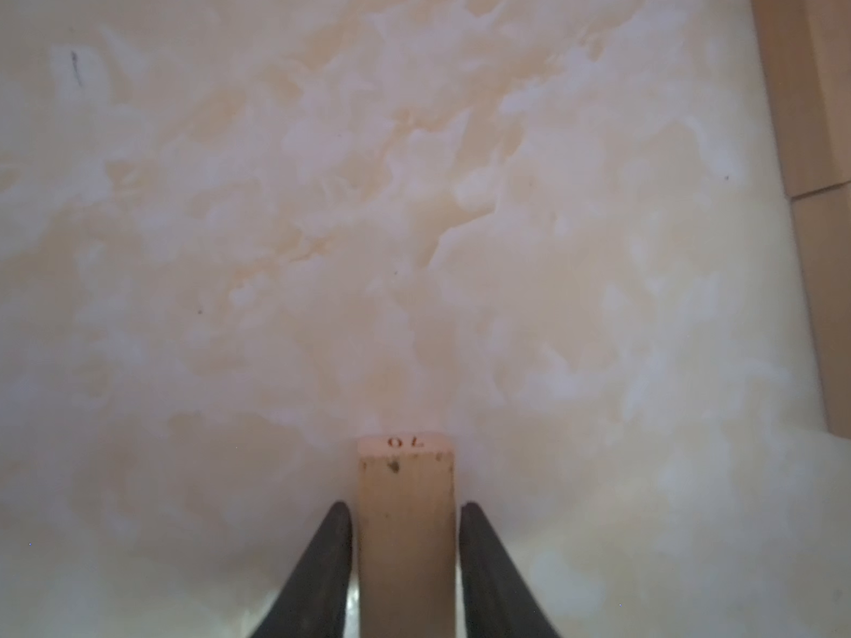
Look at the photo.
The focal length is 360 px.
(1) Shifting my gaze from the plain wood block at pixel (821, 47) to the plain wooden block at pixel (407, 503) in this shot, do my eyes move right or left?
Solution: Left
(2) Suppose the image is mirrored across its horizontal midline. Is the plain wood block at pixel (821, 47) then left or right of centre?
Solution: Right
